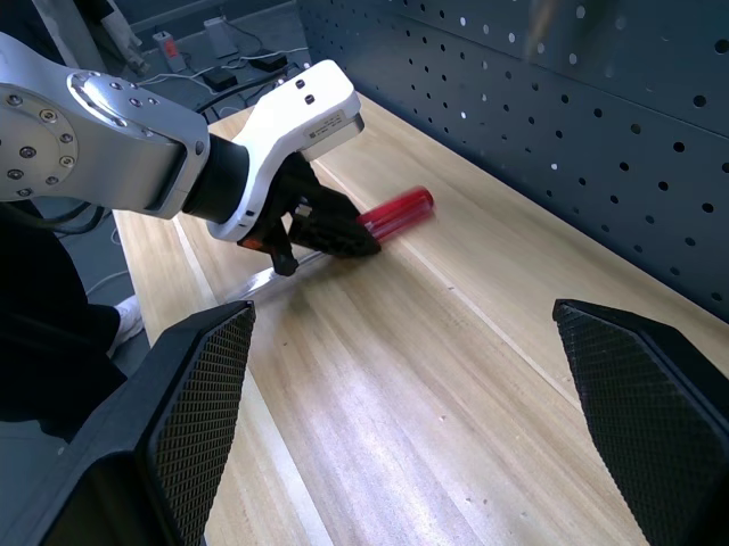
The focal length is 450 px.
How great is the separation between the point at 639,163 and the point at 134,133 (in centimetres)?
25.5

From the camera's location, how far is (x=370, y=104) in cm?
47.3

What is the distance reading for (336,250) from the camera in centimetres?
30.8

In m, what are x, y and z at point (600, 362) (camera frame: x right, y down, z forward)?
(0.046, 0.017, 0.084)

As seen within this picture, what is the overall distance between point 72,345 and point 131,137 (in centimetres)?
73.4

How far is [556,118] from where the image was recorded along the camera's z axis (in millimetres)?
270

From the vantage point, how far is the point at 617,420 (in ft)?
0.26

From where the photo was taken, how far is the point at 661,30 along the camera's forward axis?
190mm

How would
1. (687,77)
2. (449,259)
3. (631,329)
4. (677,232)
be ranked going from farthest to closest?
(449,259) → (677,232) → (687,77) → (631,329)

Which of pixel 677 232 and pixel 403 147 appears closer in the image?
pixel 677 232

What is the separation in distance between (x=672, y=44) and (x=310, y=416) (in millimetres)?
246

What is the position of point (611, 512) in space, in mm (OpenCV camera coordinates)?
(109, 102, 189)

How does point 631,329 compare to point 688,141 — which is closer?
point 631,329

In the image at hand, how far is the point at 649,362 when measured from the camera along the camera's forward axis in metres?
0.07

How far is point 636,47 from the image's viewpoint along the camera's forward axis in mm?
204

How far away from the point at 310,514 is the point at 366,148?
1.028 ft

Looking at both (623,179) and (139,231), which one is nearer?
(623,179)

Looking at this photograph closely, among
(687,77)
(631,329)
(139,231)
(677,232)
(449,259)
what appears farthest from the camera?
(139,231)

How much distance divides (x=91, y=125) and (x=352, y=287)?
6.89 inches

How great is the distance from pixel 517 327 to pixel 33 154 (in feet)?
0.83

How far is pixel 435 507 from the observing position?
204mm

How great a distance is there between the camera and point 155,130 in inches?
8.44

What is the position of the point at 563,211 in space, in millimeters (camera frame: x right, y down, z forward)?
(141, -44, 306)
